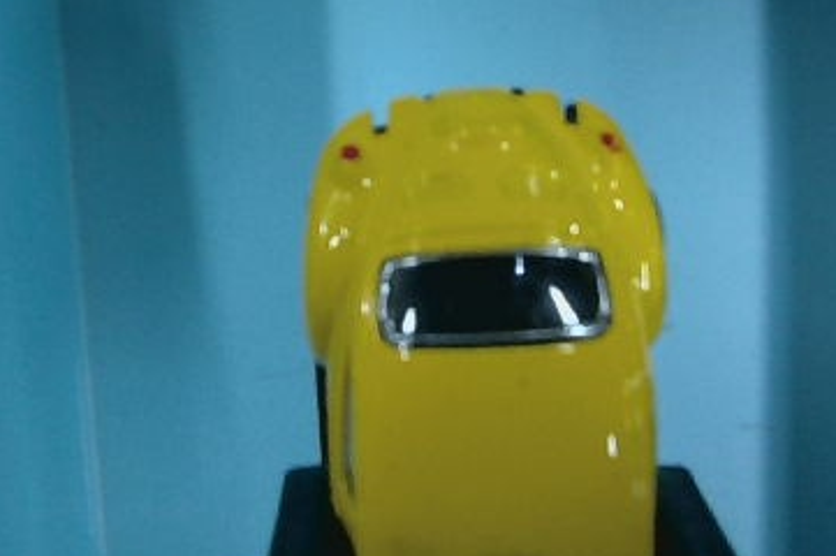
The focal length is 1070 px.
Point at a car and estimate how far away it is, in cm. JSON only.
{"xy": [487, 239], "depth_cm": 13.0}
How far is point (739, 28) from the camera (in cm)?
24.4
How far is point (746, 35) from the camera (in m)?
0.24
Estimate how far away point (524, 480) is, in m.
0.13
